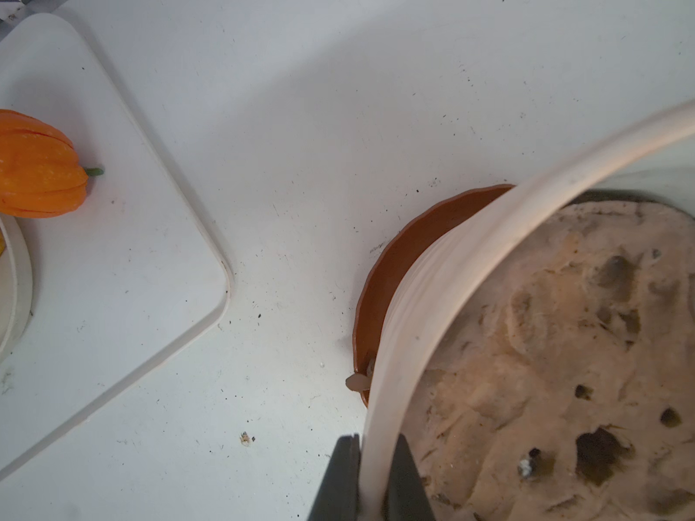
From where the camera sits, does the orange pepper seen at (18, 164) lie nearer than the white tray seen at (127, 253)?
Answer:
Yes.
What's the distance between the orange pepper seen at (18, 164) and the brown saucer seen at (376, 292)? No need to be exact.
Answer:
Around 241 mm, point to point.
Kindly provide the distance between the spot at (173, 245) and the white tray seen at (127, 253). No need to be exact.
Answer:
roughly 43 mm
